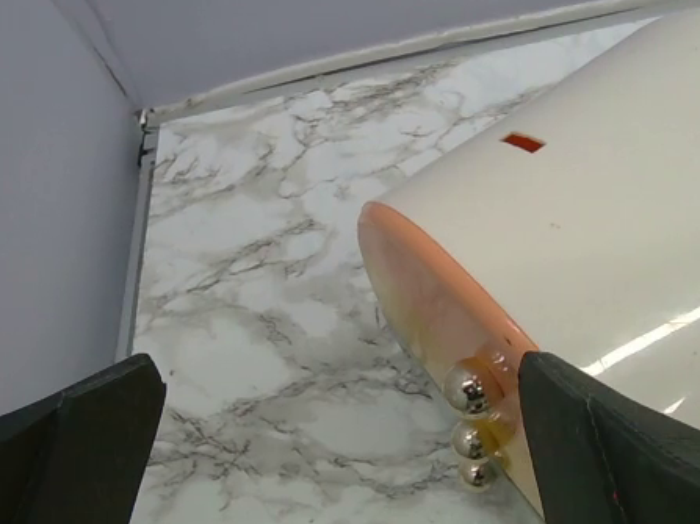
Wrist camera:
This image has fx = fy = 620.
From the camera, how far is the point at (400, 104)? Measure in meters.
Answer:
Approximately 0.595 meters.
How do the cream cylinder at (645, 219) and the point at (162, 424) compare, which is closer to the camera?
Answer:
The cream cylinder at (645, 219), by the look of it.
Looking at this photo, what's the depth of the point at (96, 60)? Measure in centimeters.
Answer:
62.8 centimeters from the camera.
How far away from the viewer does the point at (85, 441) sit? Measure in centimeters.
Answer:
About 10.8 centimeters from the camera.
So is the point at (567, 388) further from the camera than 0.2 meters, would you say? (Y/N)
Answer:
N
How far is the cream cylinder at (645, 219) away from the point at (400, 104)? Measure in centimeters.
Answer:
Just about 42.3 centimeters.
